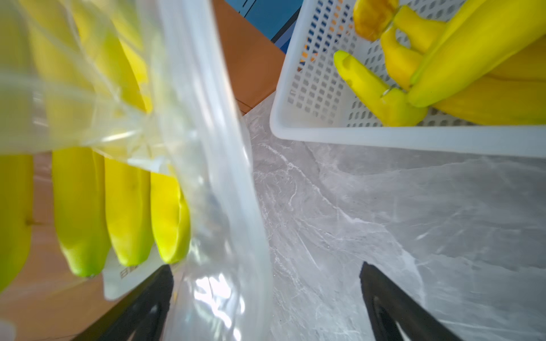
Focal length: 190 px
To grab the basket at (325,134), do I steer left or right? right
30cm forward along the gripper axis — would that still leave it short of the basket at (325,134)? No.
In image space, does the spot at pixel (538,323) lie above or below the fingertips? Below.
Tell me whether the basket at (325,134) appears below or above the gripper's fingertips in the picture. Above.
